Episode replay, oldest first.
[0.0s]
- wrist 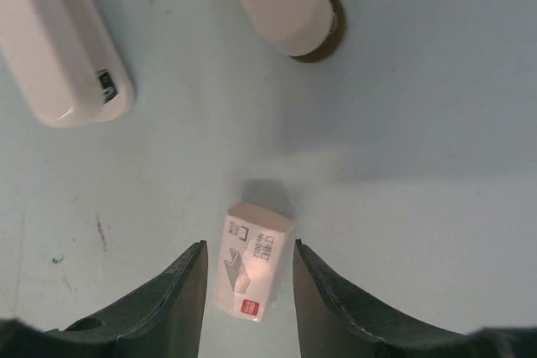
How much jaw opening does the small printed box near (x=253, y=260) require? 2.8 centimetres
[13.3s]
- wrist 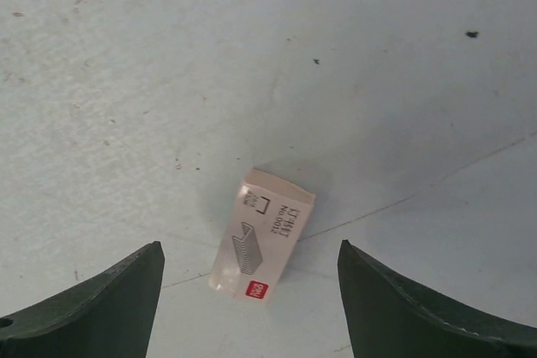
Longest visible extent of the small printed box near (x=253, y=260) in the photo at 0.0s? 5.6 centimetres
